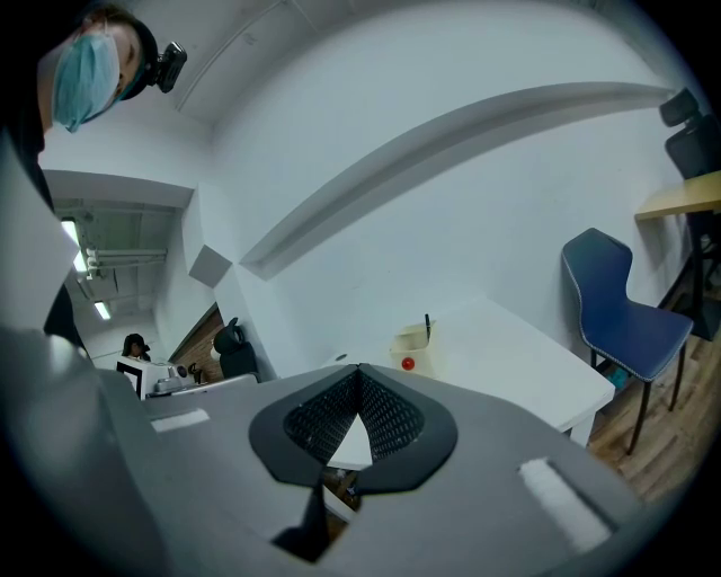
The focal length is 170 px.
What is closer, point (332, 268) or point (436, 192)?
point (436, 192)

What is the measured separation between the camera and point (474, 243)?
2.033 feet

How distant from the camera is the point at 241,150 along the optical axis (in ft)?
2.770

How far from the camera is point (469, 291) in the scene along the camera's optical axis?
64.7 centimetres

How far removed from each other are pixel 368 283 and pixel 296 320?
1.731ft

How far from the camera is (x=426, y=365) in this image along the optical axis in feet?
1.145

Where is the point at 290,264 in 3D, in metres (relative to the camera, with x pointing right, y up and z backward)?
(-0.426, 0.102, -0.962)

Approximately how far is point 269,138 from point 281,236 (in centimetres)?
60.5

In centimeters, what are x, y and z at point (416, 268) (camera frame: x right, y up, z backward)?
(23.6, 5.5, -71.7)

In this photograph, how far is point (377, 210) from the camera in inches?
29.38

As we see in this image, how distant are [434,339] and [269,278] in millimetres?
1038

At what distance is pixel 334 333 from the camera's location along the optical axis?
90.4cm

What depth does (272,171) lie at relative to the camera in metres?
0.748

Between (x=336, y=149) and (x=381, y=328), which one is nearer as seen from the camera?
(x=336, y=149)

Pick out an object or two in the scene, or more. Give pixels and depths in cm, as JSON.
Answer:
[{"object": "pen holder", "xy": [411, 343], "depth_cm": 42.4}]

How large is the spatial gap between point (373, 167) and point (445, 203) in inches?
13.74

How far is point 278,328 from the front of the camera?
3.247 feet

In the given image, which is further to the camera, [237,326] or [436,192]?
[237,326]
